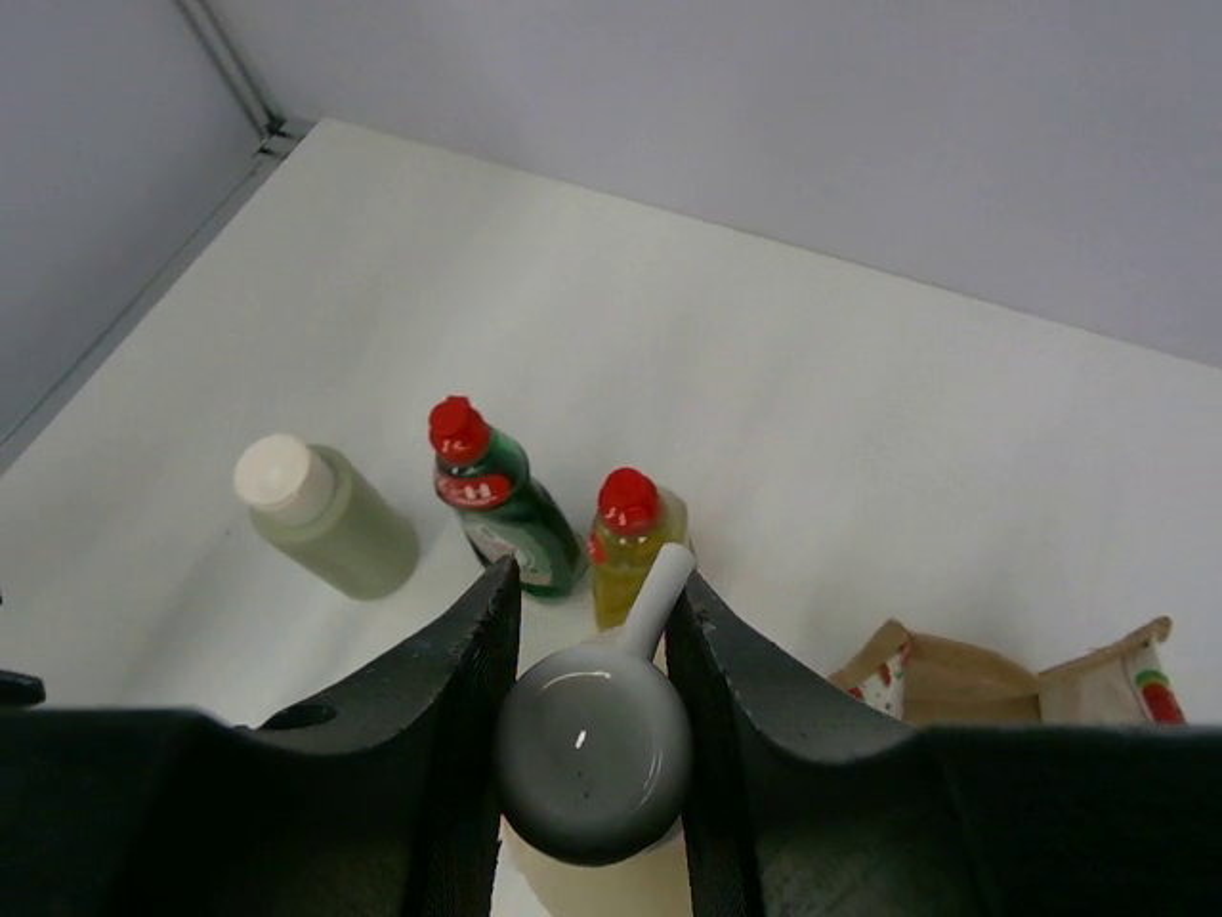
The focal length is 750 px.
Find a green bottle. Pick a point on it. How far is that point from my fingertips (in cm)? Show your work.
Where the fingertips would meet: pixel (592, 566), depth ≈ 14.9 cm
Green bottle: pixel (316, 511), depth ≈ 44.6 cm
Forward = object depth - fingertip depth = 44.6 - 14.9 = 29.7 cm
Right of the fingertips ≈ -17.3 cm
Down from the fingertips ≈ 0.7 cm
Total distance = √(forward² + right² + down²) = √(29.7² + (-17.3)² + 0.7²) = 34.4 cm
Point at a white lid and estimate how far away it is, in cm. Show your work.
Pixel: (281, 478)
Opposite edges: (249, 447), (318, 516)
Size in pixels = √((318 - 249)² + (516 - 447)²) = 98 px
Physical size ≈ 5.7 cm
Depth = focal length × physical size / size in pixels = 750 × 5.7 / 98 = 43.6 cm
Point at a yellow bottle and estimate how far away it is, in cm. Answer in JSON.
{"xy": [642, 516], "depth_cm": 35.3}
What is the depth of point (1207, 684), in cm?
47.0
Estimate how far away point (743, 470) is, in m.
0.57
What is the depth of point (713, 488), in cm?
56.9
